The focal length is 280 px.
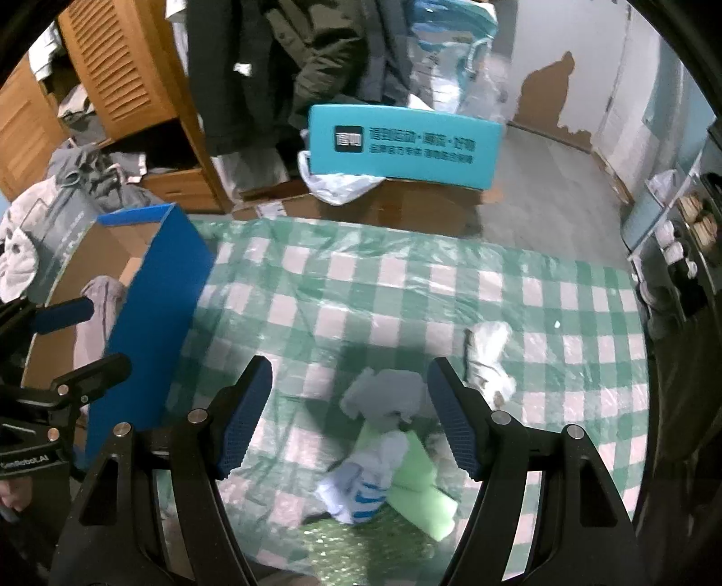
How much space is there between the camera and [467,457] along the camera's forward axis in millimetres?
66

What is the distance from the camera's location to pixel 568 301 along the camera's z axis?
274 mm

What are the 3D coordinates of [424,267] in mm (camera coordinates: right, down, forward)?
(87, -28, 315)

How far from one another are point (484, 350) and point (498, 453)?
19.8 centimetres

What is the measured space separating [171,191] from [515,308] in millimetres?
1076

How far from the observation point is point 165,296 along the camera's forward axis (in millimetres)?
257

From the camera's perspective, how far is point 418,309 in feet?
0.985

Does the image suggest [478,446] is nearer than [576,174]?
Yes

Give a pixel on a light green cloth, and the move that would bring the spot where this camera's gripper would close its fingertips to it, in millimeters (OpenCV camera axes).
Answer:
(420, 487), offset (63, 141, 71)

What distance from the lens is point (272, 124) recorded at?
0.493 m

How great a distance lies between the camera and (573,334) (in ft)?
0.846

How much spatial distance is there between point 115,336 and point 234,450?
21.2 cm

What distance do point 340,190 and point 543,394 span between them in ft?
1.478

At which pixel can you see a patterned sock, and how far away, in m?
(490, 356), 0.232 m

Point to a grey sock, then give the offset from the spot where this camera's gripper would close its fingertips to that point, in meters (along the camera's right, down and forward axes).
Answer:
(388, 397), offset (0.037, 0.067, 0.129)

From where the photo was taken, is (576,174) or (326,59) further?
(576,174)

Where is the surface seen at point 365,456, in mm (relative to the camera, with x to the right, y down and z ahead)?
(13, 135, 199)

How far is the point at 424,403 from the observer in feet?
0.839

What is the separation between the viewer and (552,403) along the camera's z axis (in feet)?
0.755

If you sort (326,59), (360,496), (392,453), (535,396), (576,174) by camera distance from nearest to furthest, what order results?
1. (360,496)
2. (392,453)
3. (535,396)
4. (326,59)
5. (576,174)
